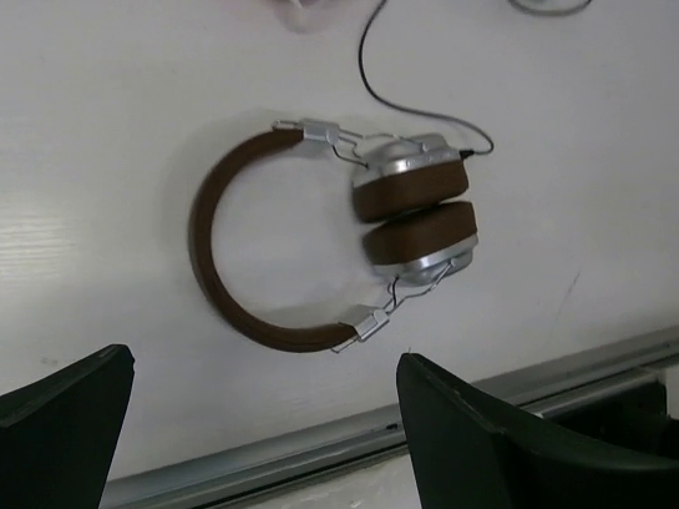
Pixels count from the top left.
If I want to set a napkin beside the brown headband on the side away from the headphones, which side of the brown headband is that in the image, right or left?
A. left
B. right
Answer: A. left
Suppose the brown headband is dragged straight away from the headphones. Which way does it move in the camera's view, right or left?
A. left
B. right
Answer: A. left
